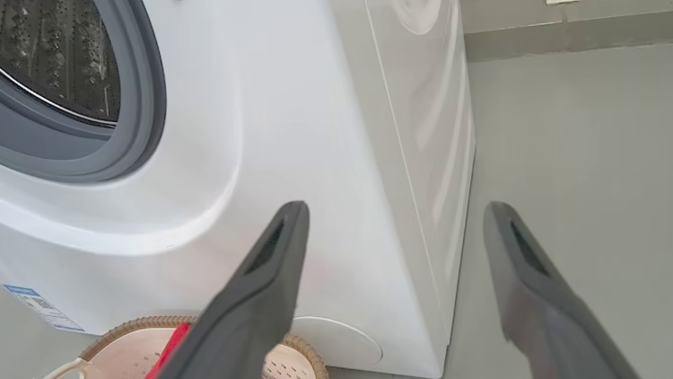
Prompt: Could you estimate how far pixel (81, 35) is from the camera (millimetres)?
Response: Around 683 millimetres

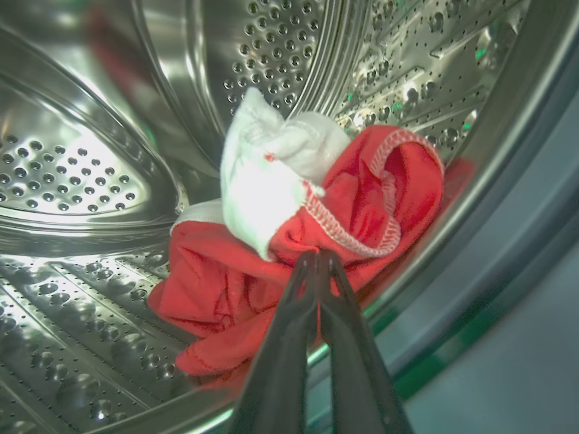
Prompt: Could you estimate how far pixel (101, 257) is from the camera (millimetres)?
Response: Around 344 millimetres

